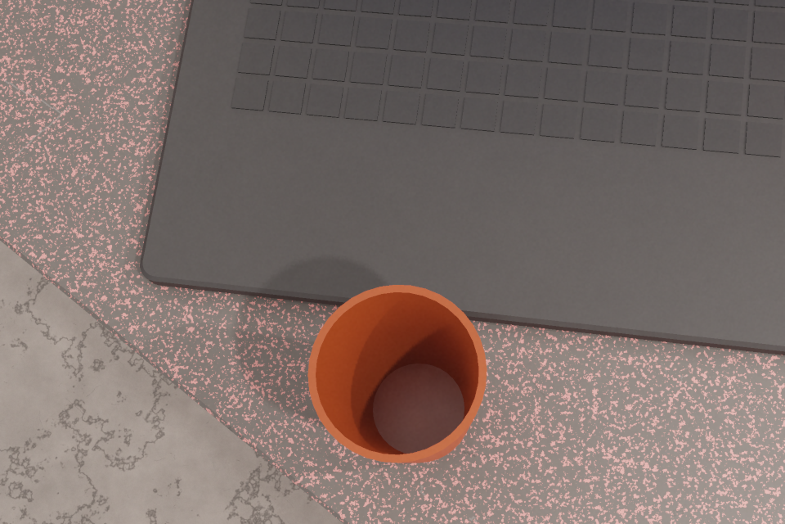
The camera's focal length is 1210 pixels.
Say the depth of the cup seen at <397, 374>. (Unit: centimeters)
Somewhere near 55.9 centimetres.
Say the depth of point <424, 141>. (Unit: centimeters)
Somewhere near 58.0 centimetres.
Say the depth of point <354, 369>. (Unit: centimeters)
Somewhere near 51.6 centimetres.
